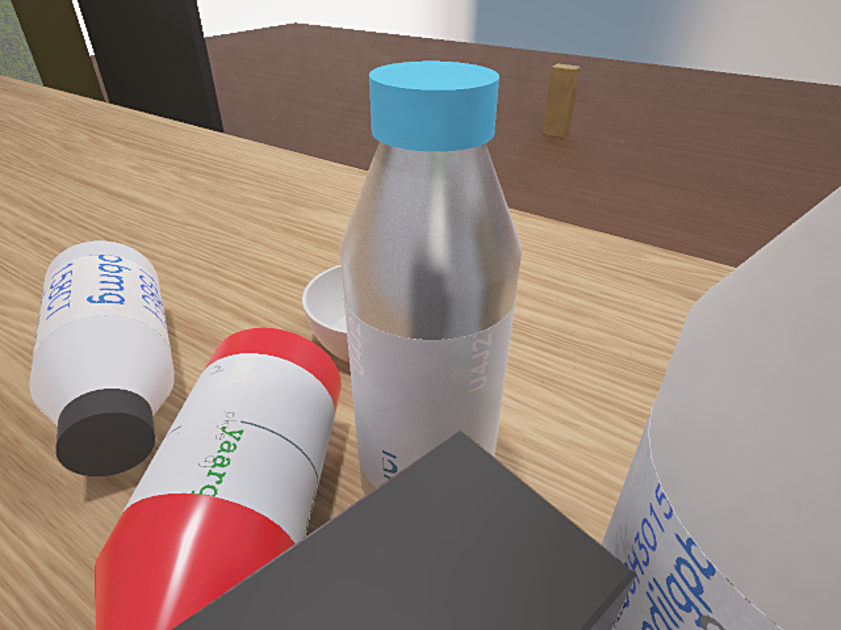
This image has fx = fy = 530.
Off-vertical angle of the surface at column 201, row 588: 51 deg
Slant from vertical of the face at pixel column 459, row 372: 0 deg
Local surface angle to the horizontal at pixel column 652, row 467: 88 deg
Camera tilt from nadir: 54 deg
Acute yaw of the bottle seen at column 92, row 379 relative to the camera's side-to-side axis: 64 deg
